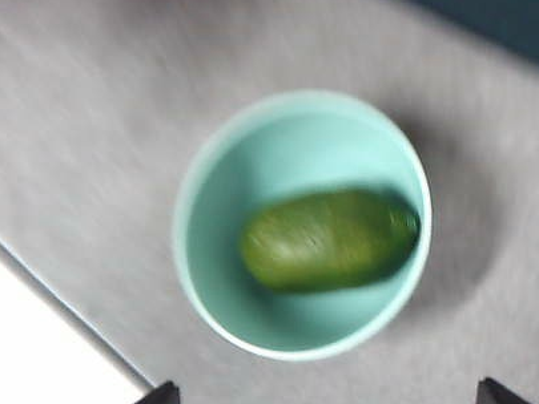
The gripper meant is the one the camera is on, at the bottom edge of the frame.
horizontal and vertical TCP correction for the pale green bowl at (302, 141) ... 1.2 cm to the left, 1.7 cm up
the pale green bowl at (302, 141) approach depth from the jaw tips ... 19.6 cm
